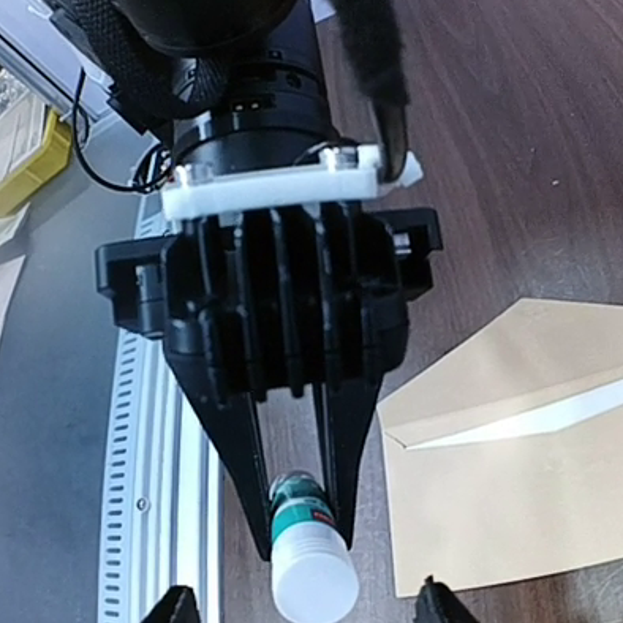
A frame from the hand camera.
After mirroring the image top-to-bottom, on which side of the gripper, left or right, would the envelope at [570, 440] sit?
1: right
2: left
1
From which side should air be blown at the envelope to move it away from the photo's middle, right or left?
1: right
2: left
2
